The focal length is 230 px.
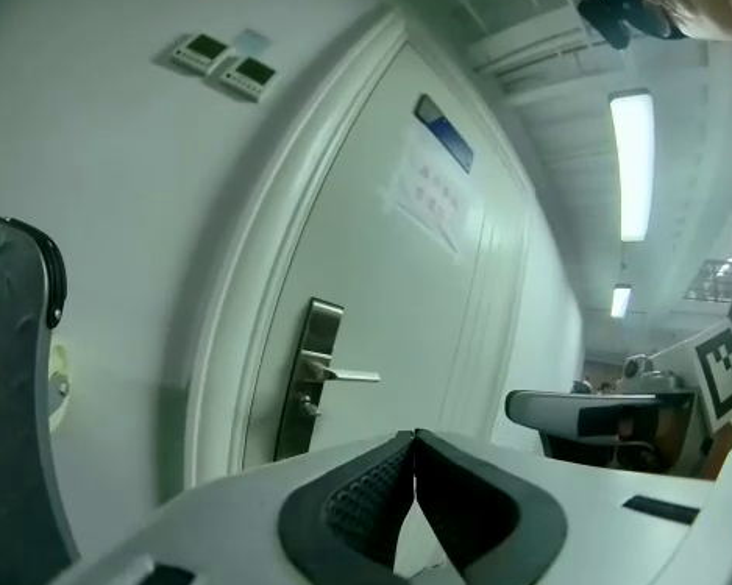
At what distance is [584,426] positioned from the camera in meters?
0.097

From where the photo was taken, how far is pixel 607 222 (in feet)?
4.592

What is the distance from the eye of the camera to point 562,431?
10.6cm

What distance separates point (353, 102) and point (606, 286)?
3.429 m

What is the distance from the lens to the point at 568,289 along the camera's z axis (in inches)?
71.29

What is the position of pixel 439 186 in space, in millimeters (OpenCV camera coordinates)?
(209, -319, 650)

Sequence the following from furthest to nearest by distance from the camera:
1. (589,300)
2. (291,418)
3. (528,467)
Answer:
(589,300) → (291,418) → (528,467)

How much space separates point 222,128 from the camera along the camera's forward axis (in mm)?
343

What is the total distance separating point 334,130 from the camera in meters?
0.453

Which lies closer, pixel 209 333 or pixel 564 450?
pixel 564 450

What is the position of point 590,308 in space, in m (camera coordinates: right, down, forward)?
(3.399, 0.168, 2.637)

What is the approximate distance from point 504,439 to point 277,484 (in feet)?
4.445

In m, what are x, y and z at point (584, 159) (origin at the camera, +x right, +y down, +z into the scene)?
(1.452, -0.974, 1.113)

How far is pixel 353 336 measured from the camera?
50.0 cm

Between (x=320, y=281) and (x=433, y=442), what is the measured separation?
1.317 ft

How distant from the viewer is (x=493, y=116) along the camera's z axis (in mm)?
863

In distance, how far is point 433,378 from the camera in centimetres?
65.0

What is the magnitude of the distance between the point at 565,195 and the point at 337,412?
7.292 ft

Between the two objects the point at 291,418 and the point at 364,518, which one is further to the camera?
the point at 291,418

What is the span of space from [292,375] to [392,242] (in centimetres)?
36.5

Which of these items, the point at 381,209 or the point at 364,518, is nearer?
the point at 364,518

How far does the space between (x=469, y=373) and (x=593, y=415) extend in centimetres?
73.5

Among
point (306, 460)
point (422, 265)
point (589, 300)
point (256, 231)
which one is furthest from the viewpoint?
point (589, 300)
